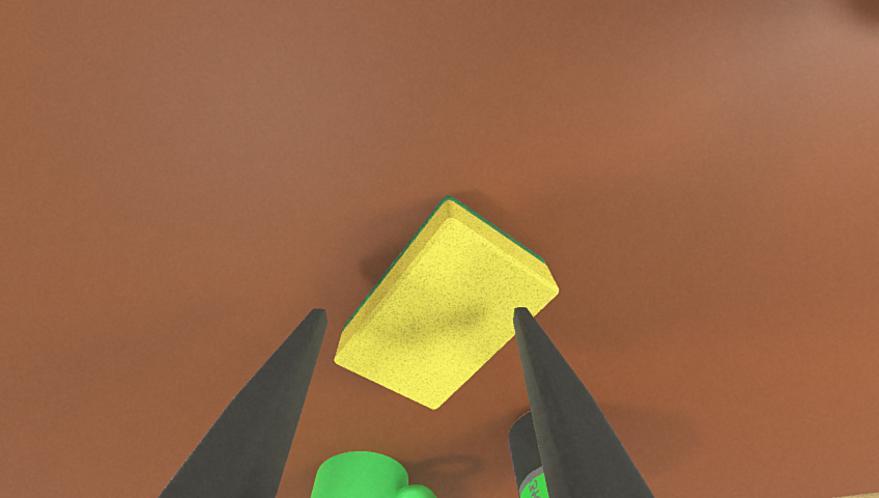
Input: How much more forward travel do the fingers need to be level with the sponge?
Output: roughly 0.9 cm
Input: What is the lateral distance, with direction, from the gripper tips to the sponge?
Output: right by 1.1 cm
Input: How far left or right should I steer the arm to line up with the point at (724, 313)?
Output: right by 18.3 cm
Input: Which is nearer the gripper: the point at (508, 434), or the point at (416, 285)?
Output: the point at (416, 285)
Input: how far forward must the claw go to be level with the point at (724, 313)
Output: roughly 4.2 cm
